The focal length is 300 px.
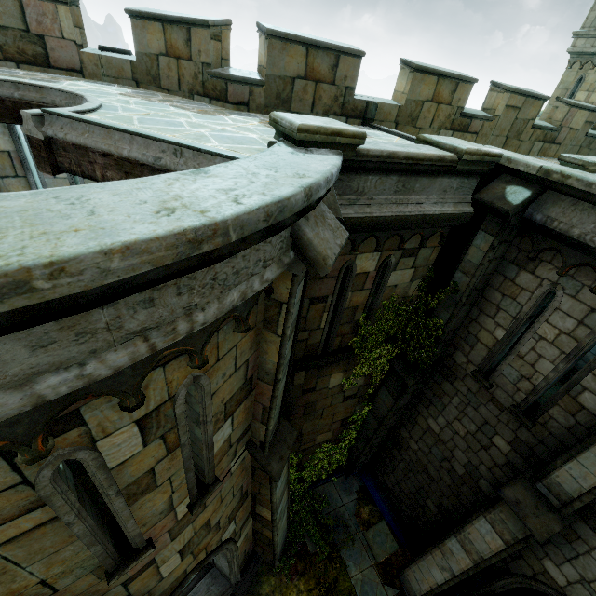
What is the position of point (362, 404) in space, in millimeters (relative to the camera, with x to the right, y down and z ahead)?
(2007, 3307, 9242)

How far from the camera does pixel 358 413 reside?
9430mm

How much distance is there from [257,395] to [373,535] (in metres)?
7.94

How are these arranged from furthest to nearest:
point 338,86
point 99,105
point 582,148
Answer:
point 582,148
point 338,86
point 99,105

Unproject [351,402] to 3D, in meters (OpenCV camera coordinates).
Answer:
(1.60, 3.12, 8.88)

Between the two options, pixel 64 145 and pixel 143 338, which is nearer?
pixel 143 338

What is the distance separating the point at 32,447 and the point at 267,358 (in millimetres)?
2478

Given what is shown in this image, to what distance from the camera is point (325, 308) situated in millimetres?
6164

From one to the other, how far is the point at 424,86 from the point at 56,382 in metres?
9.94

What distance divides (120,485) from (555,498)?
692 cm

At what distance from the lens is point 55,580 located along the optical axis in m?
2.96

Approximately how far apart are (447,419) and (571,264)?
4.58 metres

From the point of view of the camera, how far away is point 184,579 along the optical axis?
16.6ft

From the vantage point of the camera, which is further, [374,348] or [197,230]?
[374,348]

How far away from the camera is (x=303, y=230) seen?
2.71 metres

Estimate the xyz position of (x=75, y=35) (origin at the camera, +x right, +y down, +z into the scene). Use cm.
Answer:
(-507, -599, 681)

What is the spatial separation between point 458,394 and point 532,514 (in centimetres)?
247

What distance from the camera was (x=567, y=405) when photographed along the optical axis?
17.4 feet

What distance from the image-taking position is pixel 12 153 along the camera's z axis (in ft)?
25.0

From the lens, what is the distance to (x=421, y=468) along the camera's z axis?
27.9 feet

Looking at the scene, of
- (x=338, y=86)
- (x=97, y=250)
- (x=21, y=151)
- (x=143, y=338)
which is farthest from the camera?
(x=21, y=151)

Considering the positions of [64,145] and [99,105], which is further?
[99,105]

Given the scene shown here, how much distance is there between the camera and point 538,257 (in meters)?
5.37
